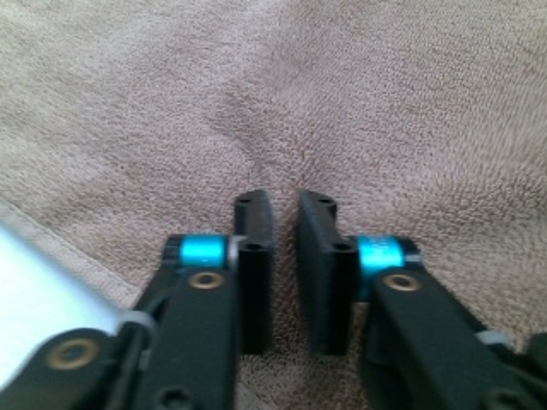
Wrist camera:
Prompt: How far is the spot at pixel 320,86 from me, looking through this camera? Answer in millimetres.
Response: 162 millimetres.

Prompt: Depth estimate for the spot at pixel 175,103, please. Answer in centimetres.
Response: 14.7 centimetres.

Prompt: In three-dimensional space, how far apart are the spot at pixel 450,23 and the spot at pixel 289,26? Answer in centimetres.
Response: 8.1 centimetres.

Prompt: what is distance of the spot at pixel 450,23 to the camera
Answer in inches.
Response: 7.5 inches.

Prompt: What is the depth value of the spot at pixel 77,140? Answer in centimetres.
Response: 12.9 centimetres.

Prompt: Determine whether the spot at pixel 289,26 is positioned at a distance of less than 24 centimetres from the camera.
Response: Yep.

